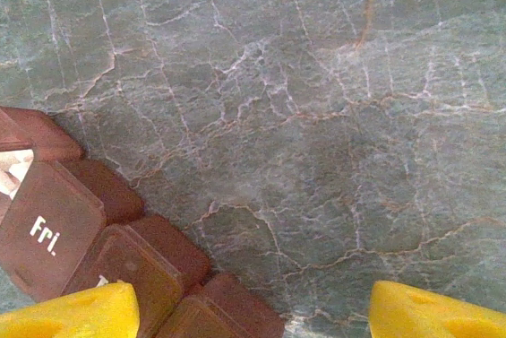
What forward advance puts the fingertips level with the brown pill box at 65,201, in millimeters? 15 mm
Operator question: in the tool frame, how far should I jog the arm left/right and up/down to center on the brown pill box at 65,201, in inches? Left: 2.1 in, up: 0.8 in
